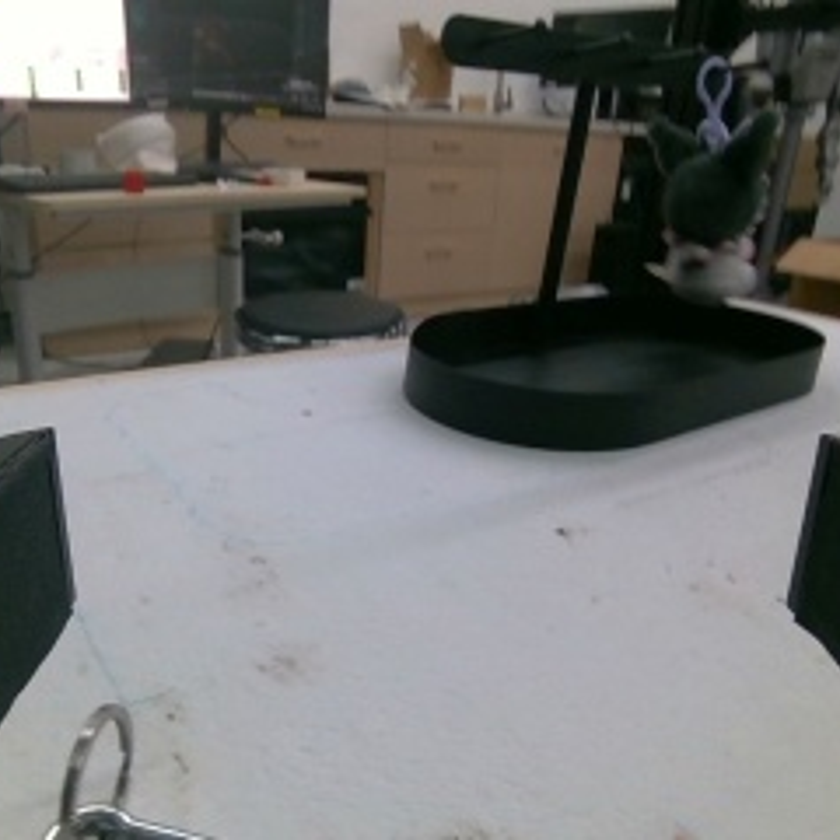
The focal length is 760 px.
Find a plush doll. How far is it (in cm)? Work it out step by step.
Location: (715, 176)
Endpoints: (714, 141), (725, 294)
Size in the image = √((725 − 714)² + (294 − 141)²) = 153 px
True size ≈ 9.9 cm
Distance from the camera = focal length × true size ÷ size in the image = 760 × 9.9 ÷ 153 = 49.2 cm
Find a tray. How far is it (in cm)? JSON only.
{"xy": [593, 372], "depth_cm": 47.7}
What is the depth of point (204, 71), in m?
1.849
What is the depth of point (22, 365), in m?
1.784
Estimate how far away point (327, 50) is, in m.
1.954
